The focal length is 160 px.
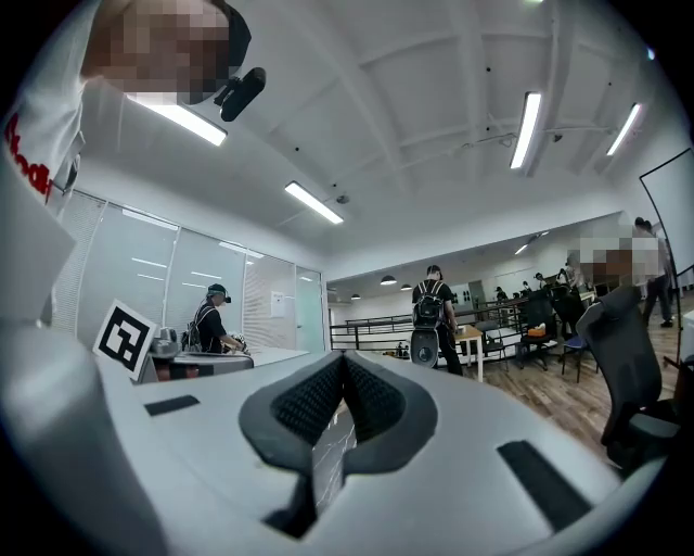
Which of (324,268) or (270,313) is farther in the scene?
(324,268)

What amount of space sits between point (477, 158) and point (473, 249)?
1.733m

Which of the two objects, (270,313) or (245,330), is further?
(270,313)

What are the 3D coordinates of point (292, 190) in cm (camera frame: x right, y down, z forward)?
(-72.7, -109.4, 201.4)

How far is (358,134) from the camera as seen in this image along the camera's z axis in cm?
212.4

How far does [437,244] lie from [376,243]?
52.64 inches

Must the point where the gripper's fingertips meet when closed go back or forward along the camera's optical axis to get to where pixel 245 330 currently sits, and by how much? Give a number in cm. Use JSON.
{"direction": "forward", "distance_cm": 211.4}

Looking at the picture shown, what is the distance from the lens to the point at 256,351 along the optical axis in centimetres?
196.1

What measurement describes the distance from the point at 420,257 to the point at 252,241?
3.239 metres

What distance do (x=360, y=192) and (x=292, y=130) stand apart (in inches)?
71.02

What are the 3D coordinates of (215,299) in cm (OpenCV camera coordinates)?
(-150.3, 31.4, 157.2)

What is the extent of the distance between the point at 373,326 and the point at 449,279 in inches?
100.73

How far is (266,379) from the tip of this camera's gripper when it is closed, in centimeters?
5.6

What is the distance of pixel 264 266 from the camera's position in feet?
9.200

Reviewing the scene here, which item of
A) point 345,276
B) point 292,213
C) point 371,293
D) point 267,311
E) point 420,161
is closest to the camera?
point 420,161

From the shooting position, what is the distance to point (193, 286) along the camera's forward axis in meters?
1.732

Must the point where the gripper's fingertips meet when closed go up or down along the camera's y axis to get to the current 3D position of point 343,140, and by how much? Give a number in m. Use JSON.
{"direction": "up", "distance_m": 2.164}

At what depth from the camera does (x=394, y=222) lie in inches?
141.77

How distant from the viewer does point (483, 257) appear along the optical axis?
3.814m

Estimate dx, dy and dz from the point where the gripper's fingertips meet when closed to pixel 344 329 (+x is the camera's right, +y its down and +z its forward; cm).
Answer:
(-4.4, 141.0, 390.3)

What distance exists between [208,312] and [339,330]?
3174 mm

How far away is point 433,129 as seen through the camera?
198.4 centimetres

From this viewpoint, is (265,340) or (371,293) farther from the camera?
(371,293)

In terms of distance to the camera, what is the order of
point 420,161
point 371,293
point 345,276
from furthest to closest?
point 371,293
point 345,276
point 420,161

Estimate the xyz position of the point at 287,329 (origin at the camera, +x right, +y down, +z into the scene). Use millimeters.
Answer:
(-1107, 1095, 2911)

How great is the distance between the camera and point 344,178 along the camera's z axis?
2987 mm

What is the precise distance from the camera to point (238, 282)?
231.4cm
